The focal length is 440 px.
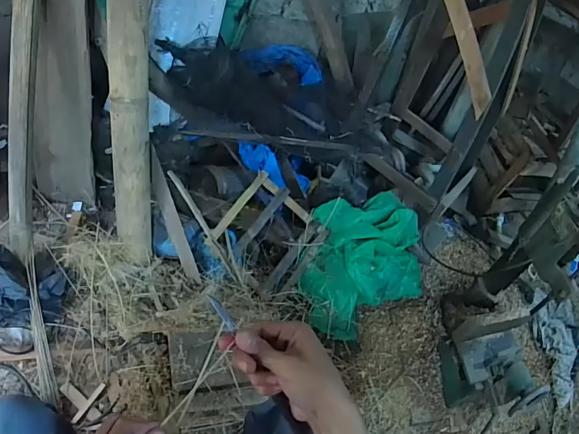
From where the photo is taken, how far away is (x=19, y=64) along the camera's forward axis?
727 millimetres

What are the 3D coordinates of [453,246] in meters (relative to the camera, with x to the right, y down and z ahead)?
(0.544, 0.088, 1.358)

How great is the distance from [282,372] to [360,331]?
2.476ft

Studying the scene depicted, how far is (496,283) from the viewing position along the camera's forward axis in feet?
3.356

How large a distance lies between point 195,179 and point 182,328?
1.903ft

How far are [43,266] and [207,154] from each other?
656 millimetres

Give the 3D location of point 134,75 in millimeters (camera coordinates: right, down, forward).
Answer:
(-293, -284, 794)

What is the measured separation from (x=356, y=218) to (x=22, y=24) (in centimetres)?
85.3

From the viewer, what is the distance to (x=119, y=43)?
0.750m

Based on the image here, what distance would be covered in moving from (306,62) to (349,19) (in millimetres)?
241

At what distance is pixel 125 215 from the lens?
36.76 inches

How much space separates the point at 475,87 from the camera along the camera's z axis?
101.3cm

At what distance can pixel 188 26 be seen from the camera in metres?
1.126

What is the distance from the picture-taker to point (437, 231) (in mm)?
1396

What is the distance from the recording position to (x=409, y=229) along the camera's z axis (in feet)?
3.498

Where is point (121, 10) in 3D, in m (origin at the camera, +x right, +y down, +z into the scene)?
(-0.290, -0.396, 0.715)

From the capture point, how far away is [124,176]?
887 mm

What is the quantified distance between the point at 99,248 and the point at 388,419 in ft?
2.661
